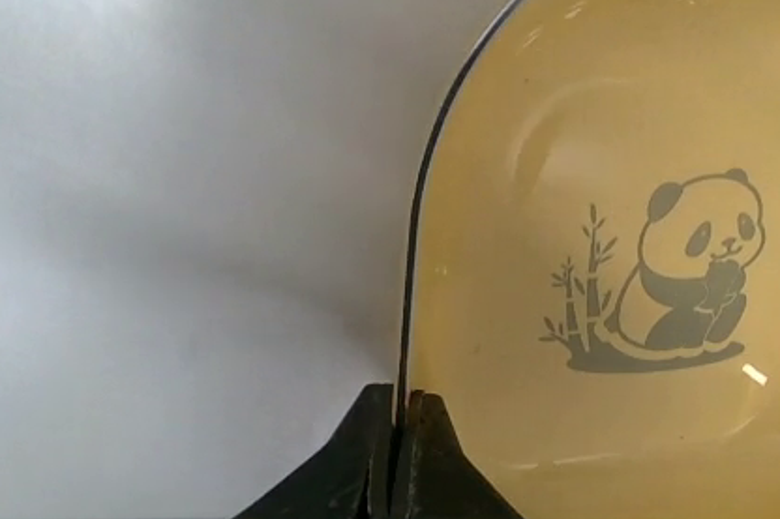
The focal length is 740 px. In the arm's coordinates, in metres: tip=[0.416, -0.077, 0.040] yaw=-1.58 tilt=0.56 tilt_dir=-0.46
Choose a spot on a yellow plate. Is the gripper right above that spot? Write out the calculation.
Yellow plate: at (694, 223)
Spot straight below the gripper: (379, 359)
Offset right in the image ~ 0.072 m
Offset up in the image ~ 0.031 m
Image right, in the arm's axes = (cos(yaw), sin(yaw)) = (cos(-1.58), sin(-1.58)) = (-0.009, -1.000)
Image up, in the arm's axes = (-sin(yaw), cos(yaw)) = (1.000, -0.009)
Move = offset right * image right + offset up * image up = 0.072 * (-0.009, -1.000) + 0.031 * (1.000, -0.009) = (0.030, -0.072) m
Goal = tip + move = (0.416, -0.077) + (0.030, -0.072) = (0.446, -0.149) m
Length of the move = sqrt(0.030**2 + (-0.072)**2) = 0.078 m
Lined up (within 0.02 m)? 0.078 >= 0.02, so no
